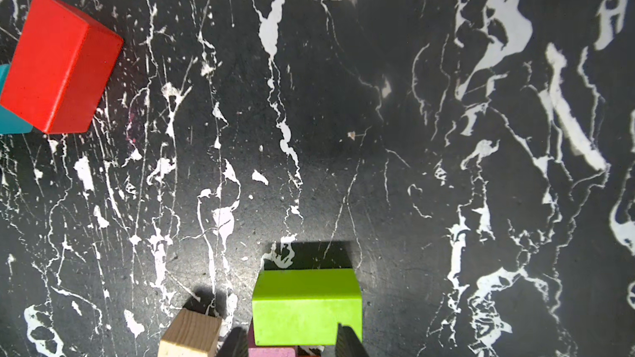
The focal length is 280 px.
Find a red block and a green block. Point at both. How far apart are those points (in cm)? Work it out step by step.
Red block: at (66, 54), depth ≈ 13.8 cm
Green block: at (303, 302), depth ≈ 15.3 cm
Difference in the image plane ≈ 16.7 cm
Depth difference = 15.3 − 13.8 = 1.5 cm
Total distance = √(difference in the image plane² + depth difference²) = √(16.7² + 1.5²) = 16.8 cm
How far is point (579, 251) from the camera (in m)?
0.170
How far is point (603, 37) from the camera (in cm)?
15.0
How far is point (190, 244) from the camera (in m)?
0.184
